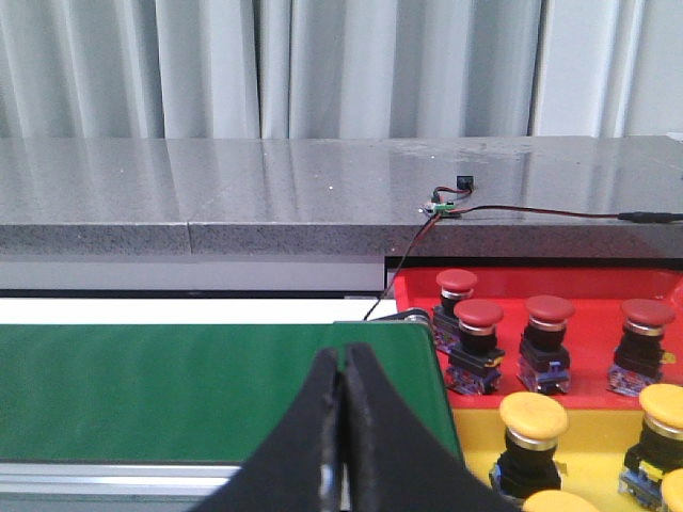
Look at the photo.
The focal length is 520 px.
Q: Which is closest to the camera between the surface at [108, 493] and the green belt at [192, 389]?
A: surface at [108, 493]
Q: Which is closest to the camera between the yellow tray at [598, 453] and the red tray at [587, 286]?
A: yellow tray
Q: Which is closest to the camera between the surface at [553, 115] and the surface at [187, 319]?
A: surface at [187, 319]
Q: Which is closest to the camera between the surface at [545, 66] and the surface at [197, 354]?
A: surface at [197, 354]
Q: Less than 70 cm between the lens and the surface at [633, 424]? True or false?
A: true
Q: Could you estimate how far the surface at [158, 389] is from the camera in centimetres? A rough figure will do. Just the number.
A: 34
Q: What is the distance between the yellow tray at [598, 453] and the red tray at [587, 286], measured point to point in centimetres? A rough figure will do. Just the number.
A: 26
